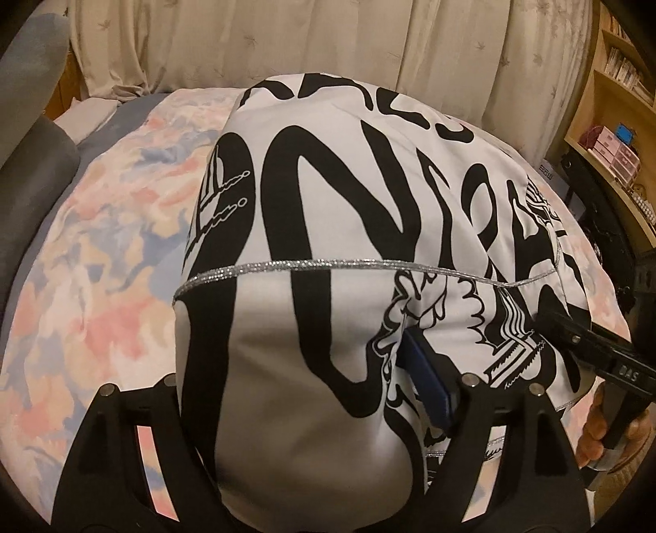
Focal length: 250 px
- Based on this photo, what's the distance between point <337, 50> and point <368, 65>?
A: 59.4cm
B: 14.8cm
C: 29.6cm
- B
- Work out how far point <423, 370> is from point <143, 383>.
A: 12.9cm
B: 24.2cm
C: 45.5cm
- B
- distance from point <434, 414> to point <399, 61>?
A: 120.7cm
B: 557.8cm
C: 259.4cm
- A
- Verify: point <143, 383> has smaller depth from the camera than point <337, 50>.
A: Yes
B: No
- A
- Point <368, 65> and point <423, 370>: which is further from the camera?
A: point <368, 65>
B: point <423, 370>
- A
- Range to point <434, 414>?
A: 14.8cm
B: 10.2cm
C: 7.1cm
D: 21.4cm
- C
